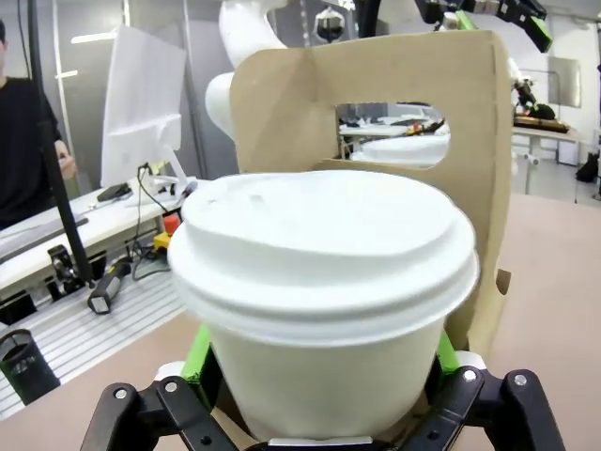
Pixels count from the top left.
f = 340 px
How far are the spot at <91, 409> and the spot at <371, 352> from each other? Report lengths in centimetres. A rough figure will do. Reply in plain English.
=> Best guess: 27 cm.
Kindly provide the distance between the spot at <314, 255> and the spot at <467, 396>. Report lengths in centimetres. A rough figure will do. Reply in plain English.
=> roughly 6 cm
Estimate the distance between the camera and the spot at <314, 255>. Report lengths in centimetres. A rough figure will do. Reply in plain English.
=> I'd estimate 6 cm.
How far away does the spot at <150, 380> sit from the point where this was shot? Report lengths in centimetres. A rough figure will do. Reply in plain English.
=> Depth: 26 cm.
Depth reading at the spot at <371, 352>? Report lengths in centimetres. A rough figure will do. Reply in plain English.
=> It's about 7 cm away.
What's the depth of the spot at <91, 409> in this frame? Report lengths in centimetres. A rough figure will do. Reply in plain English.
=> The spot at <91, 409> sits about 22 cm away.
